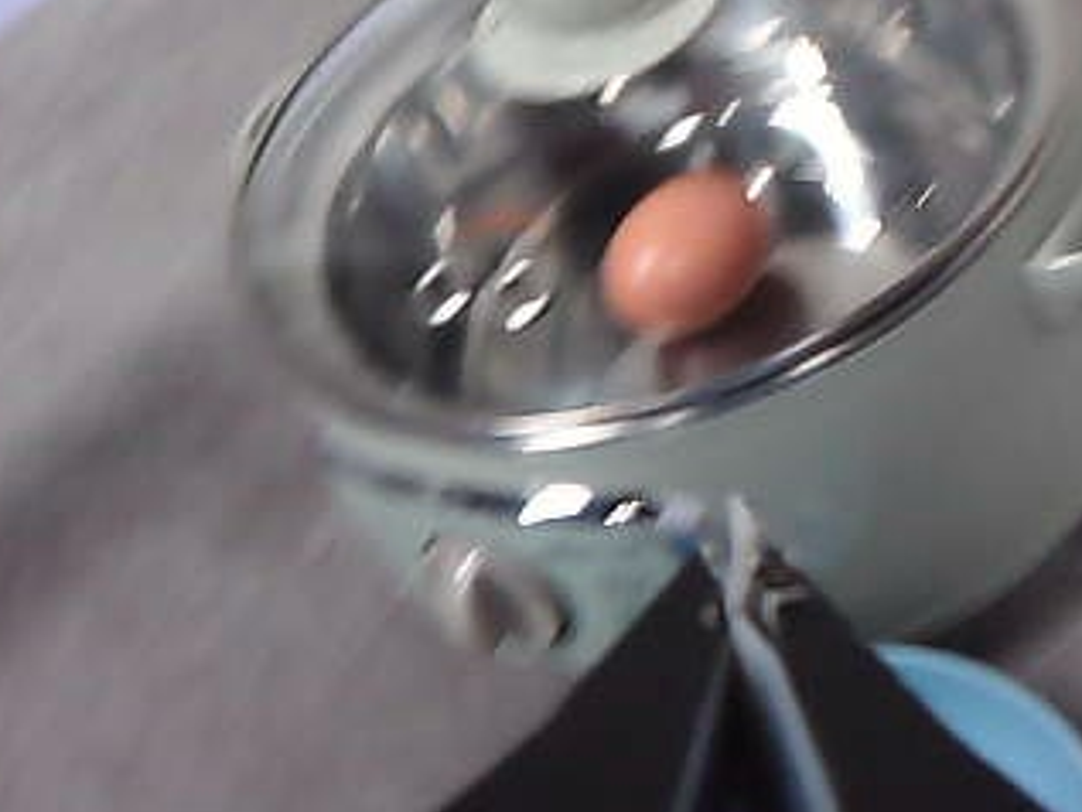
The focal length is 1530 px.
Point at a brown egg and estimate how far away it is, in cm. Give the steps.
Position in the image: (687, 250)
Edges: (621, 319), (747, 194)
Span in pixels = sqrt((747 - 621)^2 + (319 - 194)^2) = 177 px
True span: about 5.3 cm
Depth = focal length * true span / span in pixels = 1530 * 5.3 / 177 = 45.8 cm
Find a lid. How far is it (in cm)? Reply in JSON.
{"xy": [793, 18], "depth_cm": 47.5}
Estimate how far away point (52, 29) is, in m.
0.86
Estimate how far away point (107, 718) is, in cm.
50.7
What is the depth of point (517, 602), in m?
0.37
